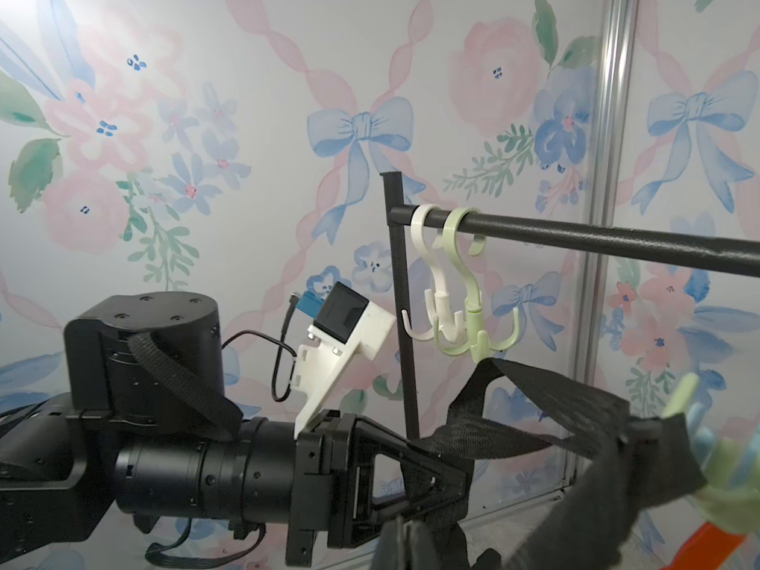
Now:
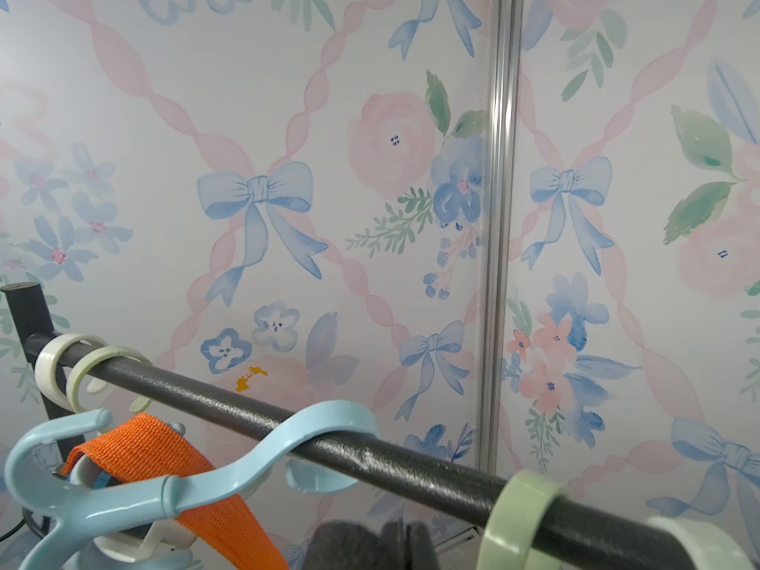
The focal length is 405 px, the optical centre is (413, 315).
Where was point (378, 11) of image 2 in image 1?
out of view
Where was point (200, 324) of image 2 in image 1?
[307, 260]
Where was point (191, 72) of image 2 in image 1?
[304, 7]
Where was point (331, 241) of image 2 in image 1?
[429, 182]
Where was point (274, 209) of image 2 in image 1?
[376, 147]
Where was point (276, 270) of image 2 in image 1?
[377, 210]
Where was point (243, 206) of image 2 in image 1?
[347, 144]
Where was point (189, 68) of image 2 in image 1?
[302, 3]
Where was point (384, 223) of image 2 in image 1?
[482, 164]
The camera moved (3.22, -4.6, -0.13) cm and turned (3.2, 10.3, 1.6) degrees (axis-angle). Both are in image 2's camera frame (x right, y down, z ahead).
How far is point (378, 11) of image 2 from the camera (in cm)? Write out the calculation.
Same point in image 1: out of view, so can't triangulate
Depth ≈ 54.7 cm
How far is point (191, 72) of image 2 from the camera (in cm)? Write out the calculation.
Same point in image 1: (304, 7)
Lens distortion: small, but non-square pixels can throw off triangulation
Depth ≈ 46.0 cm
